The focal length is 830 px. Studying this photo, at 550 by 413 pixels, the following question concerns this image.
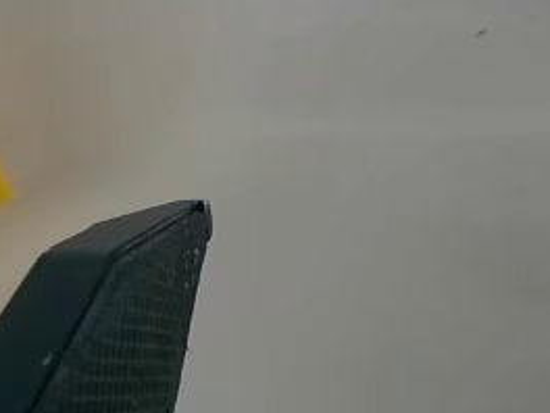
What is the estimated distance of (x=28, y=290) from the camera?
77 millimetres

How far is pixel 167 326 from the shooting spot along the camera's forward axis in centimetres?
8.9

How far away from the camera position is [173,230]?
9.4cm

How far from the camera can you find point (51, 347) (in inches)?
2.74

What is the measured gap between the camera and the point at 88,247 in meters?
0.083
